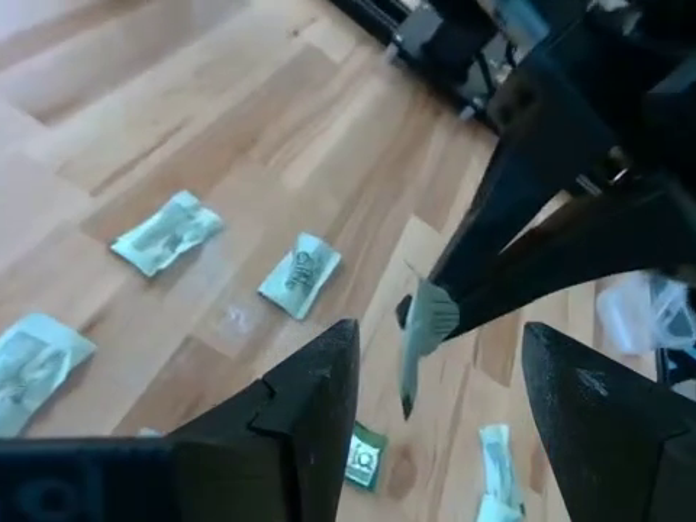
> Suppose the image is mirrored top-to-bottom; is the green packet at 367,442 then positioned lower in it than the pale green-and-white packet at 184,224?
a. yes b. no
b. no
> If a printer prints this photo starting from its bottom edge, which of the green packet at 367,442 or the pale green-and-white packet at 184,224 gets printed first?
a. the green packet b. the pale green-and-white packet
a. the green packet
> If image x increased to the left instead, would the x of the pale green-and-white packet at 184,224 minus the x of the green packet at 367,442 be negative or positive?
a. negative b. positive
b. positive
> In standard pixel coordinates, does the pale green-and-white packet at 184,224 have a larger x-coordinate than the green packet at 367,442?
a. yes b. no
b. no
